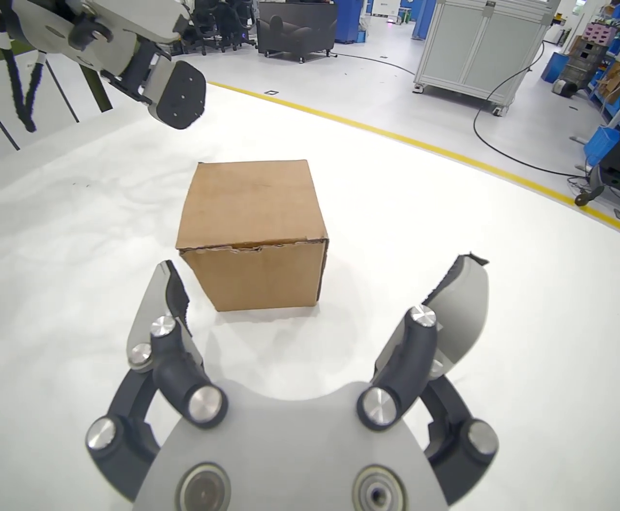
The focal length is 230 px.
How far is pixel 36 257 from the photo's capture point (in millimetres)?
218

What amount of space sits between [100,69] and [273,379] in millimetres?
261

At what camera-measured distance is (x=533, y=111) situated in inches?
88.02

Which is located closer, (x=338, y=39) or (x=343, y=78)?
(x=343, y=78)

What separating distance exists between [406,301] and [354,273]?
0.162ft

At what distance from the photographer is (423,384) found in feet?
0.20

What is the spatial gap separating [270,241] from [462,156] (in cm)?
198.1

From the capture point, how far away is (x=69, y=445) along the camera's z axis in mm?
132

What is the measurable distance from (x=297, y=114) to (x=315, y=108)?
1.94m

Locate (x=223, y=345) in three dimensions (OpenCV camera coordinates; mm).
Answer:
(-55, 71, 171)

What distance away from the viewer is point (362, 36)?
12.418ft

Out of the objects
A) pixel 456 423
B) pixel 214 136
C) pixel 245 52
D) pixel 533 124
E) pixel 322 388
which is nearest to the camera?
pixel 456 423

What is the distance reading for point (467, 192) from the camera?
10.94 inches

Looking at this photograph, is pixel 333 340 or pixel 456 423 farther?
pixel 333 340

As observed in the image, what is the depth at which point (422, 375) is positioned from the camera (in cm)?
6.3

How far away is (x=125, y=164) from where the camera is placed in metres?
0.31

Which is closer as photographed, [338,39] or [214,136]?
[214,136]

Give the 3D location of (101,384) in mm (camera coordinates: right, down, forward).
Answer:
(-134, 93, 154)

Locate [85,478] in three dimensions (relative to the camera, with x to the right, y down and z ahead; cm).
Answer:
(-12.3, 13.5, 12.2)

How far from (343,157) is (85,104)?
2.87m

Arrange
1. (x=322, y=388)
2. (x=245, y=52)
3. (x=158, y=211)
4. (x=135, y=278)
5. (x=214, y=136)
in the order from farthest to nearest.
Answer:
(x=245, y=52)
(x=214, y=136)
(x=158, y=211)
(x=135, y=278)
(x=322, y=388)

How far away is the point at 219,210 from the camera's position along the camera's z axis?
13.8cm

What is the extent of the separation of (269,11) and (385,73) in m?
1.63
